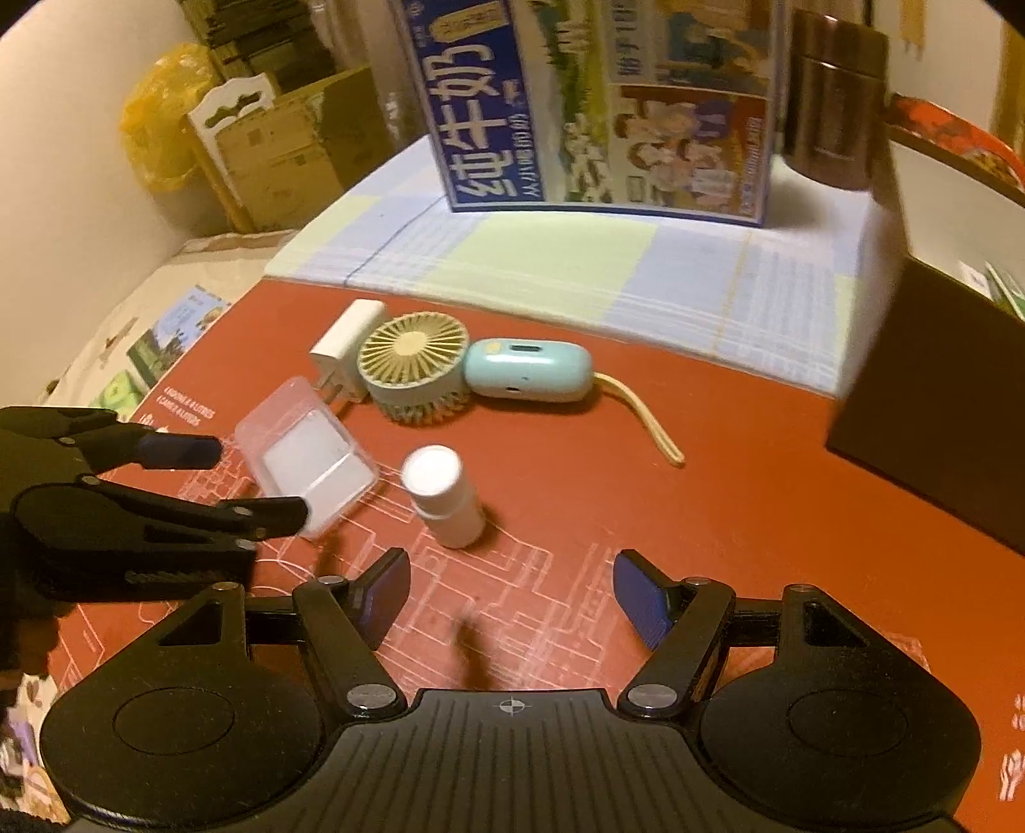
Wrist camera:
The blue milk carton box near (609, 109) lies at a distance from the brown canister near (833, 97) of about 10.3 inches.
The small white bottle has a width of 1.0 inches.
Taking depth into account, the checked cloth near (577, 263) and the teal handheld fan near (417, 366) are 6.1 inches apart.
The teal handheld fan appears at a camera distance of 9.7 inches.
